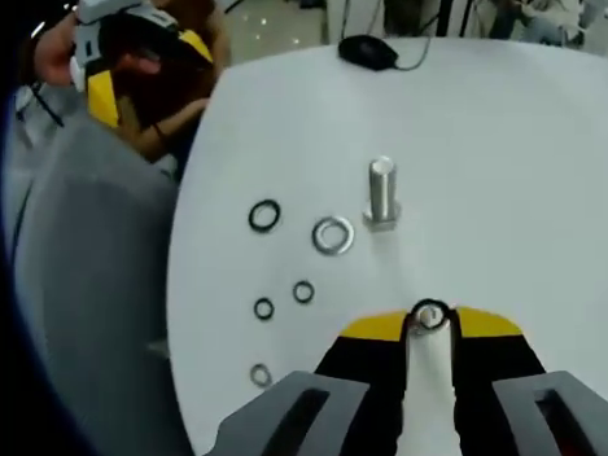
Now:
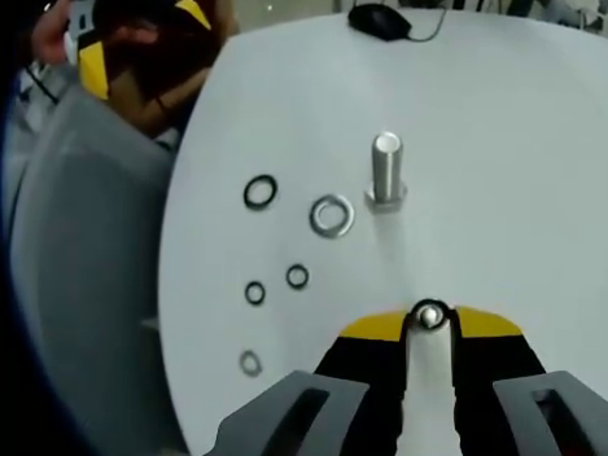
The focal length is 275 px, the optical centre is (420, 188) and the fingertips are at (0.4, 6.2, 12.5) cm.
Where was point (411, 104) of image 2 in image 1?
[401, 129]
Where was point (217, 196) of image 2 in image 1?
[222, 220]
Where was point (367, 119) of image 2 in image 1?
[361, 145]
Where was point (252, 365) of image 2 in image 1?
[262, 377]
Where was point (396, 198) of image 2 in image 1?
[391, 217]
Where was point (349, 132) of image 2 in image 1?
[345, 158]
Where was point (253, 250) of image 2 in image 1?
[259, 270]
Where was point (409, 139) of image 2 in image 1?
[401, 161]
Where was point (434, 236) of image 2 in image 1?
[429, 249]
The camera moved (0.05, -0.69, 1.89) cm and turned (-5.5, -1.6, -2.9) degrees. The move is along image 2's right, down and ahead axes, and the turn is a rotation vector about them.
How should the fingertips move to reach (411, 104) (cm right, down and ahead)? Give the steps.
In image 1: (401, 129)
Lens distortion: small
With the camera's turn undone = (401, 129) rotated by (5.5, 1.6, 2.9) degrees = (412, 100)
Disparity in y = 100 - 104 = -4 px, too small to triangulate
Depth ~ 28.4 cm
Right of the camera ~ -1.0 cm
Down from the camera ~ -9.0 cm
From the fingertips = (right, down, depth) - fingertips = (-1.0, -9.0, 28.4) - (0.4, 6.2, 12.5) = (-1.4, -15.2, 15.9) cm
Between the fingers? no
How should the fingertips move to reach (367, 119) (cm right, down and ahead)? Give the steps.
In image 1: (361, 145)
Lens distortion: small
With the camera's turn undone = (361, 145) rotated by (5.5, 1.6, 2.9) degrees = (371, 115)
Disparity in x = 371 - 367 = 4 px, too small to triangulate
Depth ~ 26.6 cm
Right of the camera ~ -5.3 cm
Down from the camera ~ -6.9 cm
From the fingertips = (right, down, depth) - fingertips = (-5.3, -6.9, 26.6) - (0.4, 6.2, 12.5) = (-5.7, -13.1, 14.1) cm
Between the fingers? no
